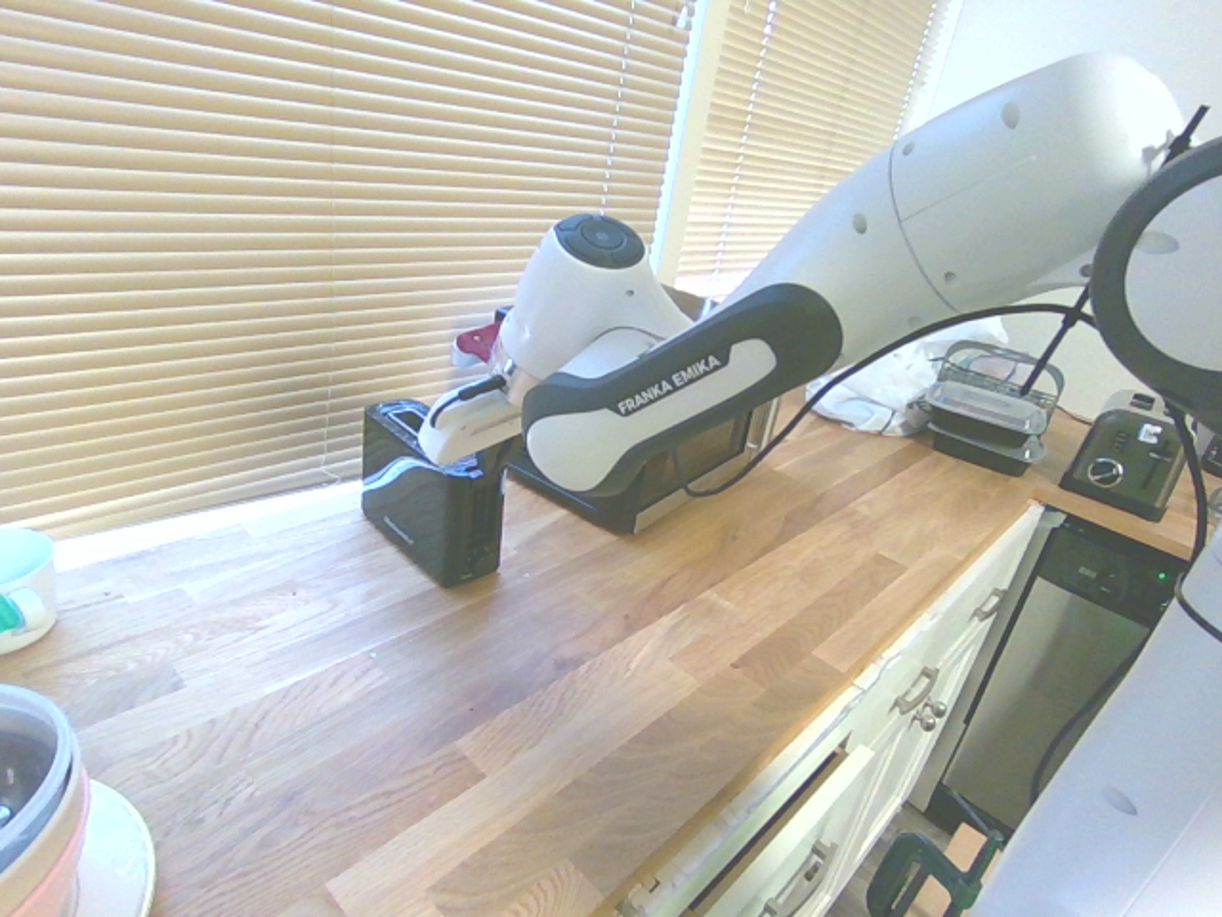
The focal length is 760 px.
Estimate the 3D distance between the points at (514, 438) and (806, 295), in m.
0.423
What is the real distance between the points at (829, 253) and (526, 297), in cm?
25.9
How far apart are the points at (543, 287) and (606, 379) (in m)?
0.114
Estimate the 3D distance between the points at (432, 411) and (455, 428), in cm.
3.0
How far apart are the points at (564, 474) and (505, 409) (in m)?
0.161
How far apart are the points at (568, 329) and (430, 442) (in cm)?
18.1
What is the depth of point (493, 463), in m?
0.804
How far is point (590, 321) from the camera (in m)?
0.587
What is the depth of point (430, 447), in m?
0.691
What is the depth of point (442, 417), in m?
0.655
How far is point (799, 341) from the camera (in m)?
0.424
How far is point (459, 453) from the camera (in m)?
0.704
